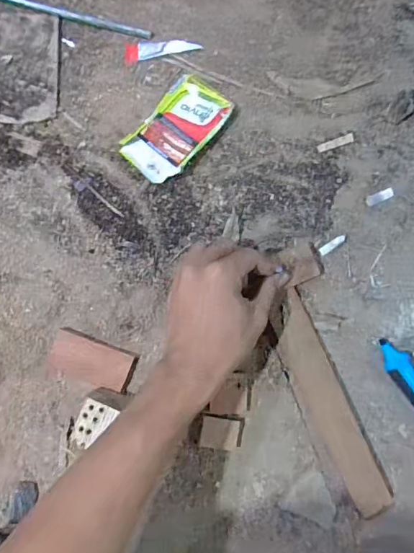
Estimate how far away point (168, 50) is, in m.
0.439
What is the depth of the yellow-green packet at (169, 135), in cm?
43.5
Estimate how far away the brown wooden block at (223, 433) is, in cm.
43.3
